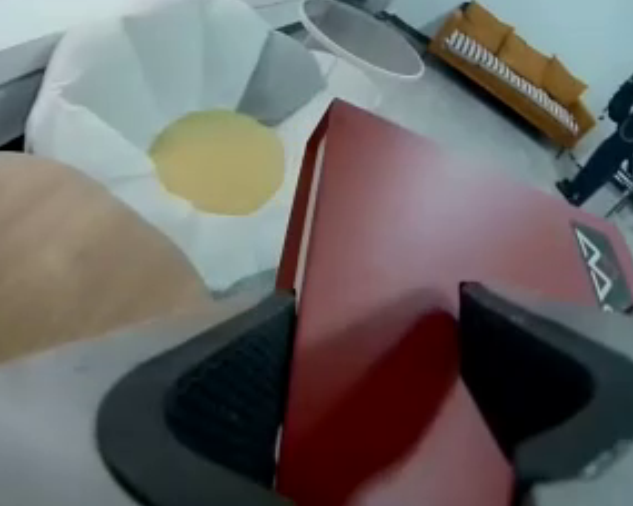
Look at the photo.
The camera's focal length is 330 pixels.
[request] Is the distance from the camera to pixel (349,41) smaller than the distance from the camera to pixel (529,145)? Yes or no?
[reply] yes
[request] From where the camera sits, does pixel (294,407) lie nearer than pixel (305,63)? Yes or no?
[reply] yes
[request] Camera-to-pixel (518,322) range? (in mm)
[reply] 87mm
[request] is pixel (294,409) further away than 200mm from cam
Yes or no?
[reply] no
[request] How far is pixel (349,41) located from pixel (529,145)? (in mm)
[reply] 2162mm
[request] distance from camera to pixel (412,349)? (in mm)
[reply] 118mm
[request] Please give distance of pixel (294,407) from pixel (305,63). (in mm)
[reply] 1100mm
